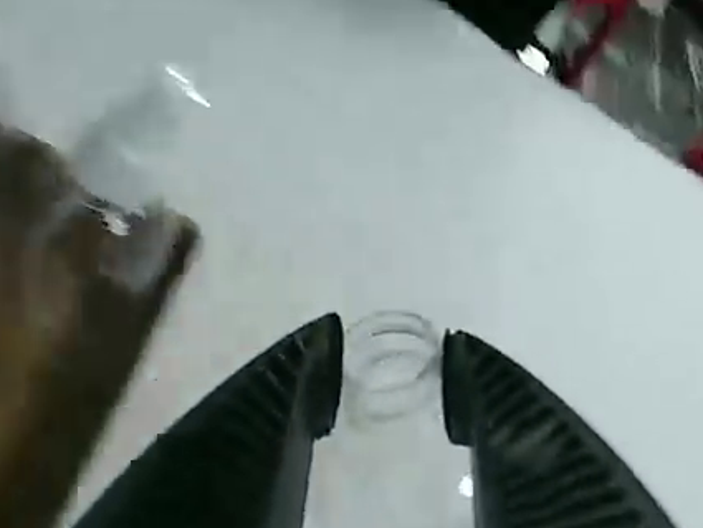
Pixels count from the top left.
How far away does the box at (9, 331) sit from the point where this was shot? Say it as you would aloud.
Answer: twenty-nine centimetres
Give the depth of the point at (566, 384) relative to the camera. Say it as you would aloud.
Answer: thirty-six centimetres
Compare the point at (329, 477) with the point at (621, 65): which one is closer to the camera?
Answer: the point at (329, 477)
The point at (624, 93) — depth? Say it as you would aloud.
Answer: one hundred seventy-eight centimetres
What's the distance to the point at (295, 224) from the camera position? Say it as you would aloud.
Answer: thirty-five centimetres
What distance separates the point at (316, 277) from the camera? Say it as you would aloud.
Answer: thirty-five centimetres
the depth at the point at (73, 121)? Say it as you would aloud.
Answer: thirty-four centimetres
